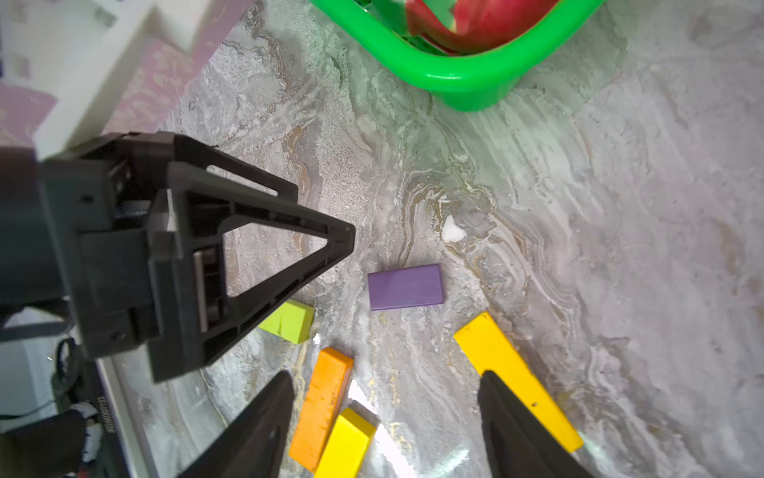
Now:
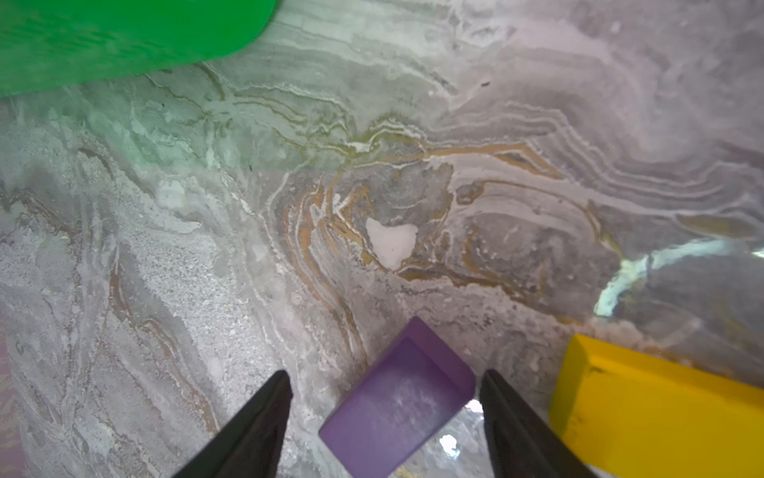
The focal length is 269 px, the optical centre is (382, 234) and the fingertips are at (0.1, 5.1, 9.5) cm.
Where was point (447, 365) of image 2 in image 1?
[441, 287]
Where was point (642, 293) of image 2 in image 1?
[522, 316]
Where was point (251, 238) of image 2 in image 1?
[392, 178]
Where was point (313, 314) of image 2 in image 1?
[395, 230]
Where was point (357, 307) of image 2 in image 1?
[417, 243]
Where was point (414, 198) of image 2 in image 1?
[474, 224]
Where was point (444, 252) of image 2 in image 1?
[469, 251]
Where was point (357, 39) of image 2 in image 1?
[500, 151]
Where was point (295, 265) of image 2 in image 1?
[403, 206]
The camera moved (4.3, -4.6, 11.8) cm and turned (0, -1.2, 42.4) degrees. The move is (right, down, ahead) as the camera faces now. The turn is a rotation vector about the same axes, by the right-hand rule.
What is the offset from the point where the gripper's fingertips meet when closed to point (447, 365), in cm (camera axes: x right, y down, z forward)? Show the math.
Same point in image 1: (441, 287)
Lens distortion: small
Corrected for the turn = (441, 287) rotated by (0, 1.2, -42.4) degrees = (467, 231)
Shift in y = 231 - 365 = -134 px
Pixels from centre = 231 - 234 = -3 px
Depth = (focal length * move down - pixels from centre * move ahead) / shift = (269 * (-4.6) - (-3) * 11.8) / (-134) = (-1237.4 - (-35.4)) / (-134) = -1202 / (-134) = 9.0 cm
Right of the camera: about 2.2 cm
Down from the camera: about 4.1 cm
From the fingertips = (right, down, depth) - fingertips = (2.2, 4.1, 9.0) - (0.1, 5.1, 9.5) = (2.1, -1.0, -0.5) cm
Between the fingers? maybe
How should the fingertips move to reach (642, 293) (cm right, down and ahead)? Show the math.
Same point in image 1: (522, 316)
Lens distortion: small, but non-square pixels can throw off triangulation
Estimated depth: about 7.9 cm
Right of the camera = (x - centre x) * depth / focal length = (642 - 382) * 7.9 / 269 = 7.6 cm
Down from the camera = (y - centre y) * depth / focal length = (293 - 234) * 7.9 / 269 = 1.7 cm
From the fingertips = (right, down, depth) - fingertips = (7.6, 1.7, 7.9) - (0.1, 5.1, 9.5) = (7.5, -3.4, -1.6) cm
Between the fingers? no
